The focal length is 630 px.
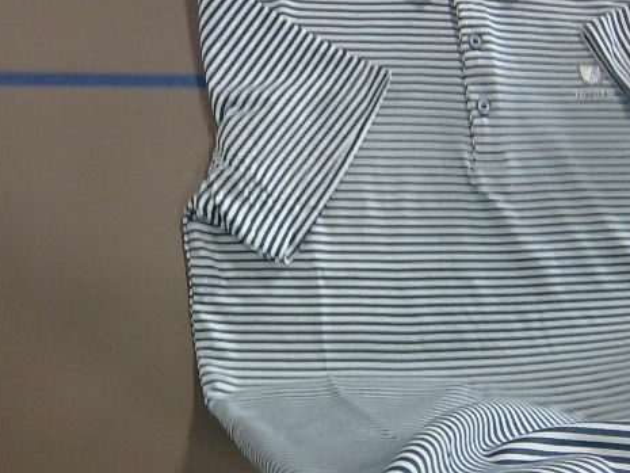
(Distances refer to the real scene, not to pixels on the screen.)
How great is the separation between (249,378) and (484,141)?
243 millimetres

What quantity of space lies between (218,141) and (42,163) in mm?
120

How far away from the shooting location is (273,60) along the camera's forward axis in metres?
0.460

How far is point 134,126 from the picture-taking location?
441mm

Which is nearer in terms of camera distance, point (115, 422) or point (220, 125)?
point (115, 422)

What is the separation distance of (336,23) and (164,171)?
0.172 m

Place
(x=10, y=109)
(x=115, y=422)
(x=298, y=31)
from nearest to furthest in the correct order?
(x=115, y=422) → (x=10, y=109) → (x=298, y=31)

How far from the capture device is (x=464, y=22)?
489mm

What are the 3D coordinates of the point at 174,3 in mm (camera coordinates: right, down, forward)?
(-103, -171, 466)

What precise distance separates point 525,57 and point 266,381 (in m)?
0.317

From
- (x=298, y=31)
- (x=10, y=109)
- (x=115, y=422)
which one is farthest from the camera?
(x=298, y=31)

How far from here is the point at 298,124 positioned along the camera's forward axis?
45.3 cm

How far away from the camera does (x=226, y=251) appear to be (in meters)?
0.431

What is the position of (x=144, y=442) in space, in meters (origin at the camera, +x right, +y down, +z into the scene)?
(-0.110, 0.132, 0.397)

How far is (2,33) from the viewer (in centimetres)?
43.8

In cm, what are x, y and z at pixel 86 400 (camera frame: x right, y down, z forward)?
(-14.7, 10.5, 39.7)

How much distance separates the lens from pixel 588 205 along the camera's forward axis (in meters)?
0.480

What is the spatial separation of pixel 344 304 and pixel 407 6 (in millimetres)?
236

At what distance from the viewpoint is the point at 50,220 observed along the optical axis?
16.41 inches

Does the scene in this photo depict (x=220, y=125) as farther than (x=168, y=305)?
Yes

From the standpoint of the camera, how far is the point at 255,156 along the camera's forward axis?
1.446ft

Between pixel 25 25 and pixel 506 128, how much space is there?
35.5 centimetres

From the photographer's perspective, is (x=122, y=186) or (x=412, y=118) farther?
(x=412, y=118)
